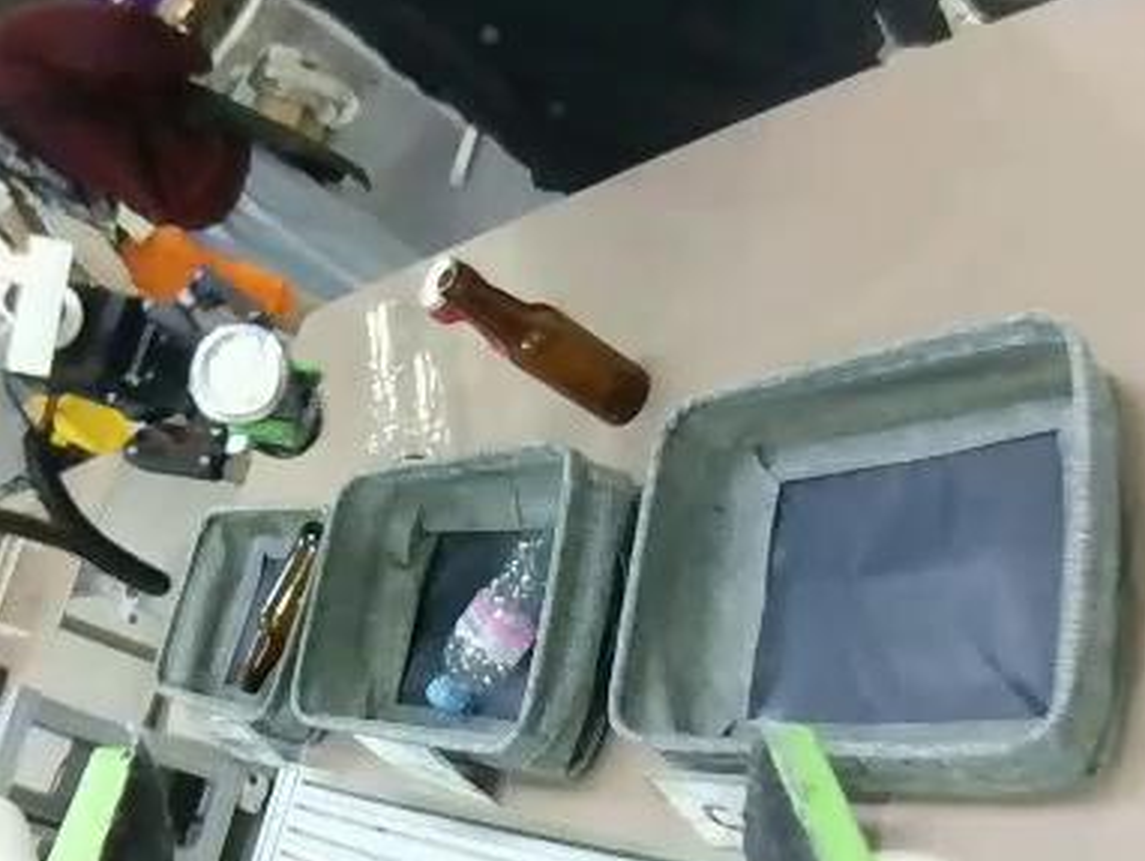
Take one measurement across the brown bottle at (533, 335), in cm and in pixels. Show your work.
True size ≈ 19.5 cm
Edges: (431, 272), (642, 403)
Apparent size = √((642 - 431)² + (403 - 272)²) = 248 px
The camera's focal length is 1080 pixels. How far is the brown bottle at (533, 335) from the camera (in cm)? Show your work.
Distance = focal length × true size / apparent size = 1080 × 19.5 / 248 = 84.9 cm
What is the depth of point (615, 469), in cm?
83.6
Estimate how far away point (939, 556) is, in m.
0.567
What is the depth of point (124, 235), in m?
2.829
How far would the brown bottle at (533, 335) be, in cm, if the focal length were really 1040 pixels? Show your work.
Distance = focal length × true size / apparent size = 1040 × 19.5 / 248 = 81.8 cm
